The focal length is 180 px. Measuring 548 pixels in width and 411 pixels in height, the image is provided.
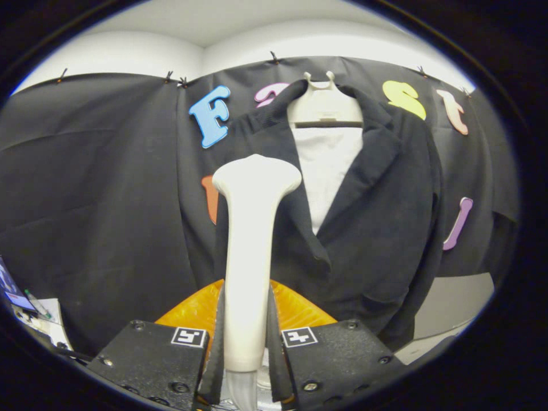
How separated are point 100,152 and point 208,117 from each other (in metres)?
0.554

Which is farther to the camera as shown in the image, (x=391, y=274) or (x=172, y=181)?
(x=172, y=181)

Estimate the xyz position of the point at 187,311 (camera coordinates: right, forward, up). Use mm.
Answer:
(-48, 82, -72)

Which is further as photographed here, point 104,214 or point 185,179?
point 185,179

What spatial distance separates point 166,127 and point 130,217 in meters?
0.539

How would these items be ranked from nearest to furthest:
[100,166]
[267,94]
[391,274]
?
[391,274] < [100,166] < [267,94]

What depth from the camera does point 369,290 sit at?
0.763ft

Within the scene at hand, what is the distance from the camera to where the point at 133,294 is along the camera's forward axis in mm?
605

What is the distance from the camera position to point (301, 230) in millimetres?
269

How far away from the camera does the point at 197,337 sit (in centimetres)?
5.6

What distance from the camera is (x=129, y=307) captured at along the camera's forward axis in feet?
1.882

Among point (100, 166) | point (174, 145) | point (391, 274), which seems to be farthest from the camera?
point (174, 145)

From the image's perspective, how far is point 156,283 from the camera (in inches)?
28.61

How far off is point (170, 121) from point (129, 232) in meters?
0.668

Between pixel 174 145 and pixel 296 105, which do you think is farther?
pixel 174 145

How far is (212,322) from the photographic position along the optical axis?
3.03 inches

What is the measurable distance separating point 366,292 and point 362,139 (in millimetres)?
269

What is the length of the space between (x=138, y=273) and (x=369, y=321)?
92.5 cm

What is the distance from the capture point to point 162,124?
0.707 meters

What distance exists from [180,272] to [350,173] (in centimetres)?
99.7

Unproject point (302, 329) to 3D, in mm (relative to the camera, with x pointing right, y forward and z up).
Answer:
(17, 68, -68)

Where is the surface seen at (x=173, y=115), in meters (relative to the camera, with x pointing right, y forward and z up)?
(-0.512, 0.759, 0.560)

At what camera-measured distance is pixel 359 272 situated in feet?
0.798
